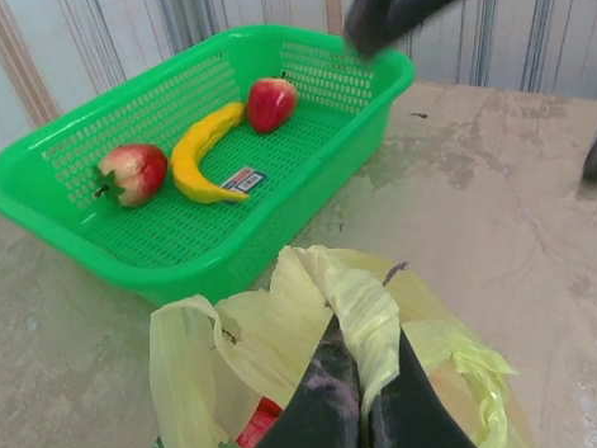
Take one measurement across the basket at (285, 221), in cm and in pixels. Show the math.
Real size ≈ 36.5 cm
Edges: (63, 251), (411, 62)
Size in the image = sqrt((411 - 63)^2 + (251 - 62)^2) = 396 px
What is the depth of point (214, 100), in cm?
60.8
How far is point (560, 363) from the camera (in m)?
0.353
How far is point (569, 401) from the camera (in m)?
0.332
